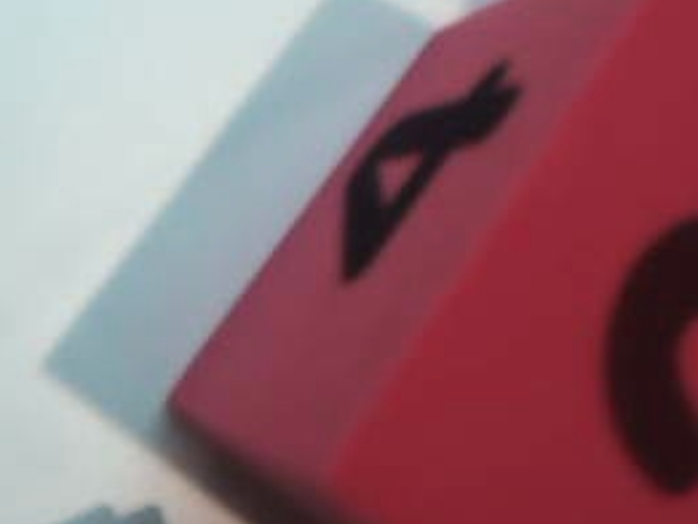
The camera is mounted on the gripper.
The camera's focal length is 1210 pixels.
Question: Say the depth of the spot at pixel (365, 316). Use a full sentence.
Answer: From the viewpoint of this photo, the spot at pixel (365, 316) is 90 mm away.

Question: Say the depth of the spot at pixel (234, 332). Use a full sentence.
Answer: From the viewpoint of this photo, the spot at pixel (234, 332) is 120 mm away.

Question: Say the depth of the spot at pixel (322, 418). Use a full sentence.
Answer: From the viewpoint of this photo, the spot at pixel (322, 418) is 84 mm away.

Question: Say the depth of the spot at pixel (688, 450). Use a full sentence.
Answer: From the viewpoint of this photo, the spot at pixel (688, 450) is 87 mm away.

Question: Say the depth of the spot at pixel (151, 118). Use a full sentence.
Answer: From the viewpoint of this photo, the spot at pixel (151, 118) is 125 mm away.

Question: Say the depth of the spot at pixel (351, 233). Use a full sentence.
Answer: From the viewpoint of this photo, the spot at pixel (351, 233) is 108 mm away.

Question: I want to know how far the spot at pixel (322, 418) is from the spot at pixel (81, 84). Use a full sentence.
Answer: In the real scene, the spot at pixel (322, 418) and the spot at pixel (81, 84) are separated by 54 mm, point to point.

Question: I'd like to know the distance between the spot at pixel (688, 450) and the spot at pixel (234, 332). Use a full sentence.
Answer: The real-world distance between the spot at pixel (688, 450) and the spot at pixel (234, 332) is approximately 48 mm.

